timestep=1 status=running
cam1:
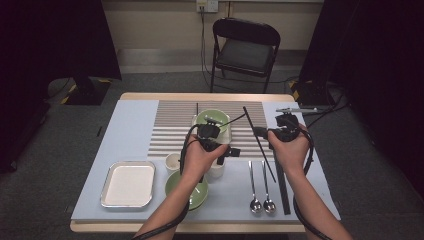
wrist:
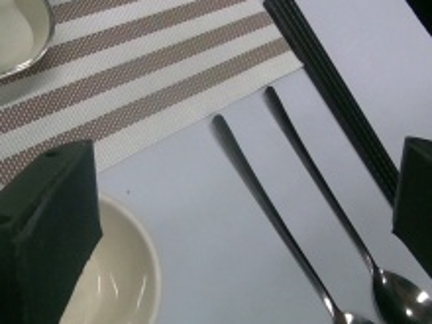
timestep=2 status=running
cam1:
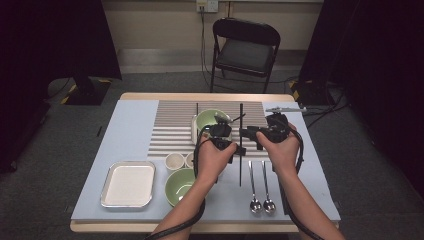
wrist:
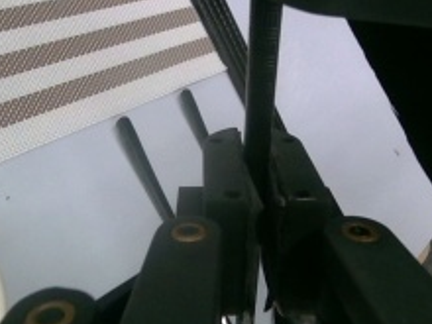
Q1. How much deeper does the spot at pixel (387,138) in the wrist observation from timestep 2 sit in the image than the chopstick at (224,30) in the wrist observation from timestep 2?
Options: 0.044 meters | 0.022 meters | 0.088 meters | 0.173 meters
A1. 0.088 meters

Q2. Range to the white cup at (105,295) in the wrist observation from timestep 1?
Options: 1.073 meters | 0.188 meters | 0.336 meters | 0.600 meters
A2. 0.188 meters

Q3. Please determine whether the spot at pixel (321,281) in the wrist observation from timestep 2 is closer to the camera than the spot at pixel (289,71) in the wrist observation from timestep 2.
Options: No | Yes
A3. Yes

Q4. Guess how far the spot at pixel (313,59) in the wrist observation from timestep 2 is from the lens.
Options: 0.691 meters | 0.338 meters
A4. 0.338 meters

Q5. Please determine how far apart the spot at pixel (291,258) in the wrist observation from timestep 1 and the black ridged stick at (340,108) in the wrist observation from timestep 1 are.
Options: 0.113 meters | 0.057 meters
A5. 0.113 meters

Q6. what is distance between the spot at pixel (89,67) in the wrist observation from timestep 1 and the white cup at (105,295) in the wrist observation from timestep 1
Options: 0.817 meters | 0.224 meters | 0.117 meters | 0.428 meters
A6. 0.117 meters

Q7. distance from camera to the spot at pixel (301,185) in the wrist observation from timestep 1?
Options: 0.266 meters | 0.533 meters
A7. 0.266 meters

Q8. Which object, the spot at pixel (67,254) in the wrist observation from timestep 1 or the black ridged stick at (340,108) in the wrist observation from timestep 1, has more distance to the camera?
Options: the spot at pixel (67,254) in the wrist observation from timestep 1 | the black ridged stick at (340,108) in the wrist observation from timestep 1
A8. the black ridged stick at (340,108) in the wrist observation from timestep 1

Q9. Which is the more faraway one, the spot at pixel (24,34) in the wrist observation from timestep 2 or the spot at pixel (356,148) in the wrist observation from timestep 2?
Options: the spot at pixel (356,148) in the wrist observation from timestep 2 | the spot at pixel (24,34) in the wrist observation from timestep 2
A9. the spot at pixel (356,148) in the wrist observation from timestep 2

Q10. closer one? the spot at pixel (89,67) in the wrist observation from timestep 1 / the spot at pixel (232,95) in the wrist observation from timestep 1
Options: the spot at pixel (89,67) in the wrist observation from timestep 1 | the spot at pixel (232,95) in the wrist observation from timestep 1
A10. the spot at pixel (89,67) in the wrist observation from timestep 1

